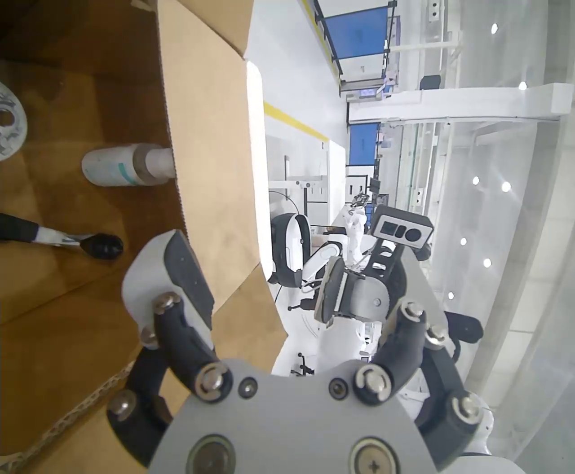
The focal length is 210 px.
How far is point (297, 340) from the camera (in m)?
3.339
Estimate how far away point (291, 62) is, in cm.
231.1
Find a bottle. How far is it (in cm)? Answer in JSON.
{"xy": [112, 169], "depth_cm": 19.0}
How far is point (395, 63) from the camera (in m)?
4.850
